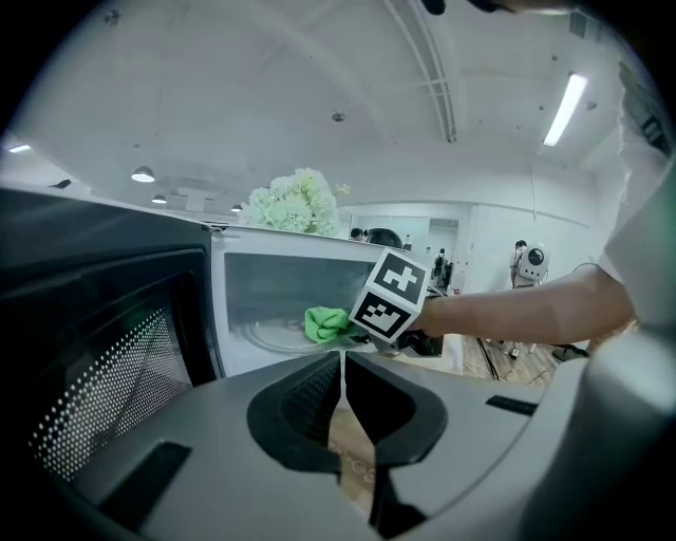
### What's the actual width across the green cloth at column 324, row 323? (in cm) A rough figure will do.
8 centimeters

### Depth to the green cloth at column 324, row 323, please. (in cm) A rough figure will do.
27 centimeters

